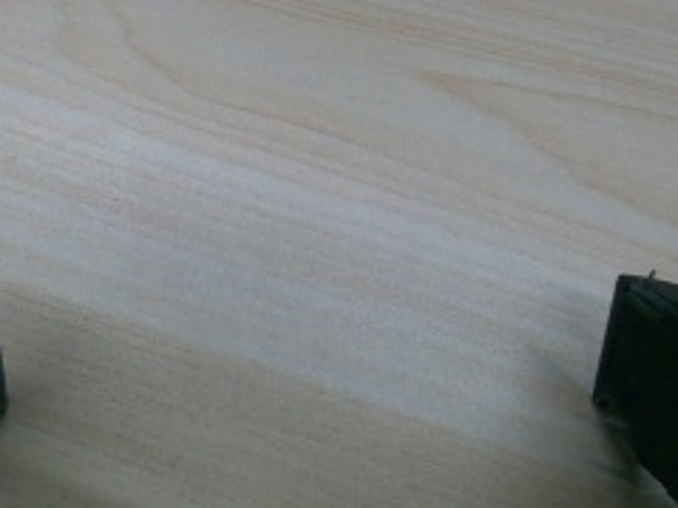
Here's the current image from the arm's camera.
Q1. Camera distance of the surface at 551,242? In mm, please.
A1. Somewhere near 118 mm.

Q2. What's the distance between the surface at 551,242 and the surface at 395,251? In mm, please.
A2. ~28 mm

Q3. does the surface at 324,458 sit further than 180 mm away from the lens
Answer yes or no.
A3. no

Q4. Say whether the surface at 395,251 is located less than 50 mm from the camera that shot this. Answer yes or no.
A4. no

Q5. Distance between the surface at 506,313 and the surface at 140,202 please
In mm, please.
A5. Roughly 67 mm.

